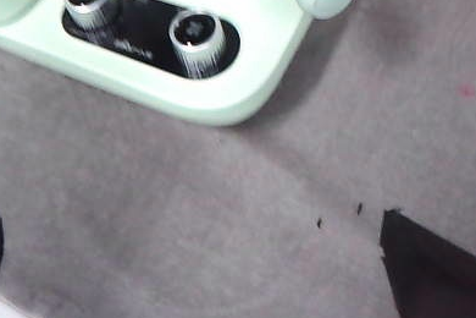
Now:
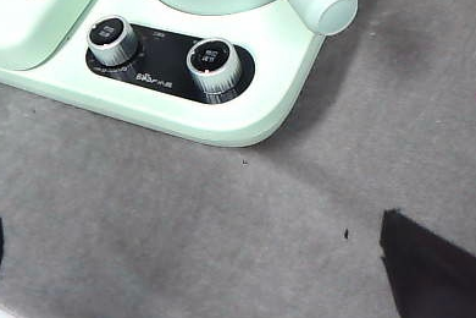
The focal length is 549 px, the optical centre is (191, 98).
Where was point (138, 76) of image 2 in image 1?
[116, 42]
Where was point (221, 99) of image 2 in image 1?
[203, 75]
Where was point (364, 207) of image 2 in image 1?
[339, 196]
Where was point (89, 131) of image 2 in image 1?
[61, 95]
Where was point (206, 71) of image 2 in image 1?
[189, 44]
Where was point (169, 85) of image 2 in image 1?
[148, 55]
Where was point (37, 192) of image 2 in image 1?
[2, 155]
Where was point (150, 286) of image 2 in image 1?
[116, 262]
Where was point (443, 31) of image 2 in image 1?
[434, 19]
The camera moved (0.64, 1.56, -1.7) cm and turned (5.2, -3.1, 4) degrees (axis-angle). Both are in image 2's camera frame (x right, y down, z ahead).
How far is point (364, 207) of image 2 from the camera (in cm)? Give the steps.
Match in image 1: (339, 196)
Lens distortion: small
Without the rotation = (339, 196) rotated by (-5.2, 3.1, -4) degrees = (383, 238)
Shift in y = 238 − 207 = 31 px
Pixels from centre = 238 − 98 = 140 px
Depth = (focal length × move down − pixels from centre × move ahead) ÷ shift = (549 × 1.56 − 140 × (-1.7)) ÷ 31 = (856.44 − (-238)) ÷ 31 = 1094.44 ÷ 31 = 35.3 cm
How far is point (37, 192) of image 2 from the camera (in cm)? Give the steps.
Match in image 1: (2, 155)
Lens distortion: small
Without the rotation = (2, 155) rotated by (-5.2, 3.1, -4) degrees = (38, 217)
Shift in y = 217 − 192 = 25 px
Pixels from centre = 217 − 98 = 119 px
Depth = (focal length × move down − pixels from centre × move ahead) ÷ shift = (549 × 1.56 − 119 × (-1.7)) ÷ 25 = (856.44 − (-202.3)) ÷ 25 = 1058.74 ÷ 25 = 42.3 cm
